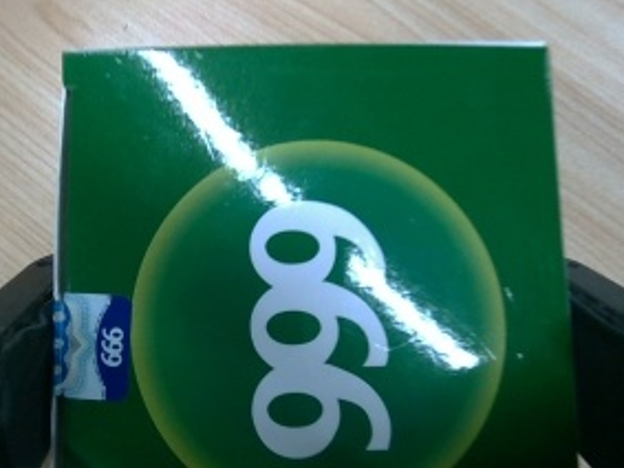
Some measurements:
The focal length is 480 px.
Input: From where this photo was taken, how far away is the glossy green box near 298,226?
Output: From where the picture was taken, the glossy green box near 298,226 is about 7.4 cm away.
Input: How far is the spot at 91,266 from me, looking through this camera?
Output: In camera coordinates, the spot at 91,266 has a depth of 7.0 cm.
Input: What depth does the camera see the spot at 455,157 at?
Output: The depth at the spot at 455,157 is 7.7 cm.
